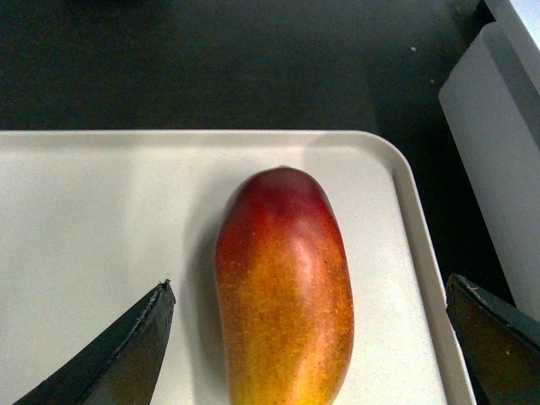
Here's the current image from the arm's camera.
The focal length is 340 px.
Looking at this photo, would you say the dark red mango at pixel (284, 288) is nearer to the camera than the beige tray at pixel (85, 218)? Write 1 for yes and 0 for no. 1
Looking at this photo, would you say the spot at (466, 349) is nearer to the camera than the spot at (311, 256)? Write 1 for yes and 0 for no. 1
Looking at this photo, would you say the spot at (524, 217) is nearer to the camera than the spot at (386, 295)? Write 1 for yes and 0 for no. 1
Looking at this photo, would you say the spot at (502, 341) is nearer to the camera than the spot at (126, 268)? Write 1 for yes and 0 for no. 1
